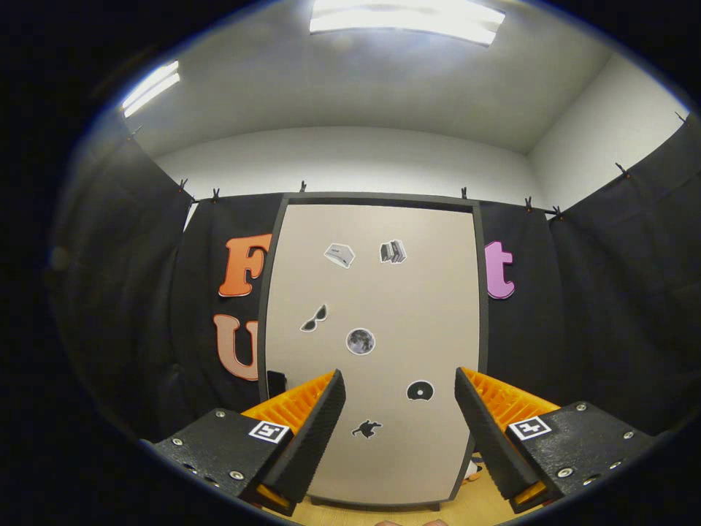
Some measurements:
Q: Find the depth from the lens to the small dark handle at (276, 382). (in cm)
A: 33.5 cm
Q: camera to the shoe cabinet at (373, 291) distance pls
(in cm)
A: 37.1 cm
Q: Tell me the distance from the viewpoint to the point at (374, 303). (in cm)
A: 36.4 cm
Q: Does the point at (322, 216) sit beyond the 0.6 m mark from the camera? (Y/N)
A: N
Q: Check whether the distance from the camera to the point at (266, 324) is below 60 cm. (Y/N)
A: Y
